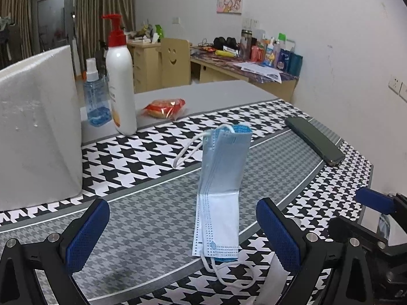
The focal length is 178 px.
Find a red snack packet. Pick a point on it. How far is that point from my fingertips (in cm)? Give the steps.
Where the fingertips would meet: pixel (182, 193), depth ≈ 13.1 cm
Red snack packet: pixel (164, 108), depth ≈ 33.1 cm
Ahead = object depth - fingertip depth = 33.1 - 13.1 = 20.0 cm
Right of the fingertips ≈ -3.3 cm
Down from the fingertips ≈ -11.0 cm
Total distance = sqrt(ahead^2 + right^2 + down^2) = sqrt(20.0^2 + (-3.3)^2 + (-11.0)^2) = 23.1 cm
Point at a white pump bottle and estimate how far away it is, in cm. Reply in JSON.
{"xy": [121, 82], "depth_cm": 23.4}
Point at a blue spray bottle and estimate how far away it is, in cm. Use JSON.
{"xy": [95, 97], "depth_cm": 28.5}
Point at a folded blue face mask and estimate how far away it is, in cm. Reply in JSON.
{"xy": [220, 192], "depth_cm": 19.5}
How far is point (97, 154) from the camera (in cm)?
25.2
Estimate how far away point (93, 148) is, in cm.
26.3
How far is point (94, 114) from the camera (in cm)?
30.3
